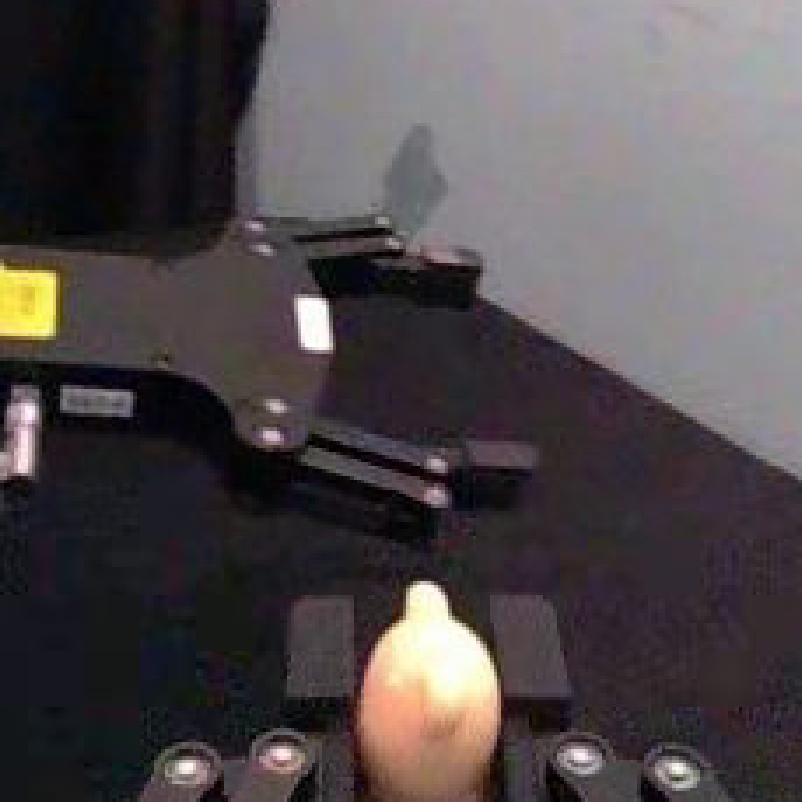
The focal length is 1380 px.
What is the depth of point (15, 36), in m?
0.976
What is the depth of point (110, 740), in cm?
40.4
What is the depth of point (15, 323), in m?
0.342
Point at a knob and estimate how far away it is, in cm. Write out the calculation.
Location: (432, 709)
Edge pixels: (358, 698), (502, 698)
Size in the image = 502 − 358 = 144 px
Real size ≈ 1.5 cm
Distance = focal length × real size ÷ size in the image = 1380 × 1.5 ÷ 144 = 14.4 cm
